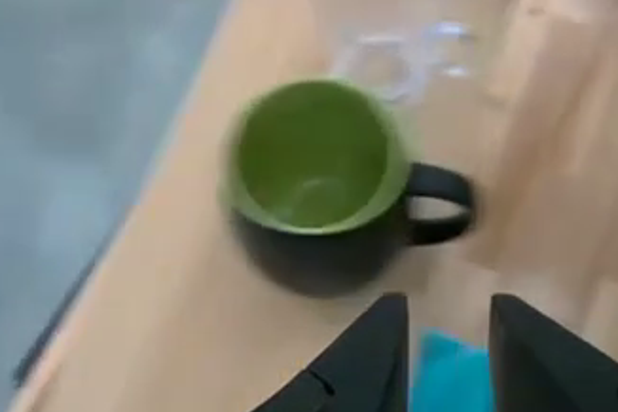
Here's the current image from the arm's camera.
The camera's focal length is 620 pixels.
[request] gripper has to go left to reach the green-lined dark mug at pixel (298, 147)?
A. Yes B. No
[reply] A
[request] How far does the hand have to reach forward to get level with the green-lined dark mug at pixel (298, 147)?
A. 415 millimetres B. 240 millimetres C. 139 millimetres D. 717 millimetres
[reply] B
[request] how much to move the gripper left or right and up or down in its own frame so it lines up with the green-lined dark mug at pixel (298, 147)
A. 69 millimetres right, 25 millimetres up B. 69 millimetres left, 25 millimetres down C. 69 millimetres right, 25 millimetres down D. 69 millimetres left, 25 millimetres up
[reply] B
